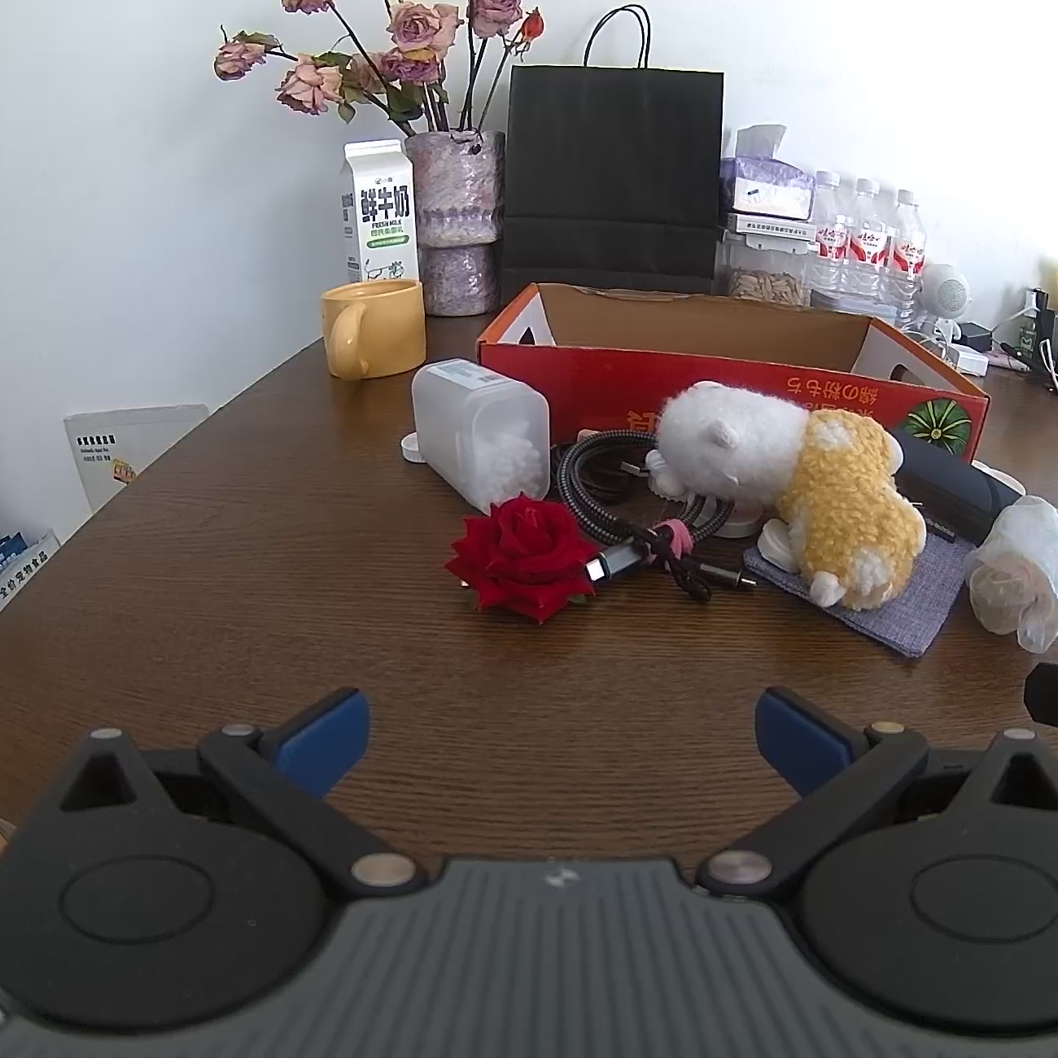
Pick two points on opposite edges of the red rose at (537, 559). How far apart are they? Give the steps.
True span ≈ 5.5 cm
Opposite edges: (456, 540), (584, 571)
Span in pixels = √((584 − 456)² + (571 − 540)²) = 132 px
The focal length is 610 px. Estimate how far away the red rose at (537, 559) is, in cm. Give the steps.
Distance from the camera = focal length × true span / span in pixels = 610 × 5.5 / 132 = 25.4 cm
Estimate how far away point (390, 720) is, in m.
0.203
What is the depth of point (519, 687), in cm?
21.9
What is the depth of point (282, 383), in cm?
51.8
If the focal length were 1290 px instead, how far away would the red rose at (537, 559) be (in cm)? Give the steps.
Distance from the camera = focal length × true span / span in pixels = 1290 × 5.5 / 132 = 53.8 cm
